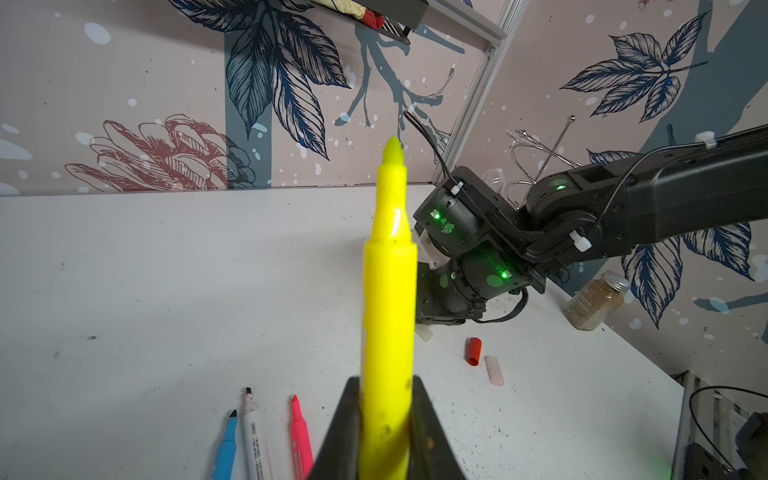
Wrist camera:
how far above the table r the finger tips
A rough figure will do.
22 cm

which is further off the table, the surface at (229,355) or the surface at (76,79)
the surface at (76,79)

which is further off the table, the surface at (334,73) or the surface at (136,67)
the surface at (334,73)

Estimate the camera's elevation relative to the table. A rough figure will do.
31 cm

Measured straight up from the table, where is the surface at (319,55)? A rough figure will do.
25 cm

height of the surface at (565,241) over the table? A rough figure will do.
23 cm

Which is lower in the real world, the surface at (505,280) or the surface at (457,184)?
the surface at (505,280)

